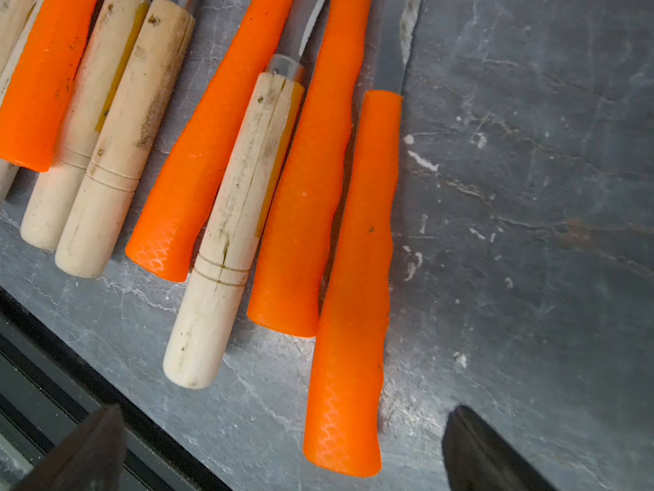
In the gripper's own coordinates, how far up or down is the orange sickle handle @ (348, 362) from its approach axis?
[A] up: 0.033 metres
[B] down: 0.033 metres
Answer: B
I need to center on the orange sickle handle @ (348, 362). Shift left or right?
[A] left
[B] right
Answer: B
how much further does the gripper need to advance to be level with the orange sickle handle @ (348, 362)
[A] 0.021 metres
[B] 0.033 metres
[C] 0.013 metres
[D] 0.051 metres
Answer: D
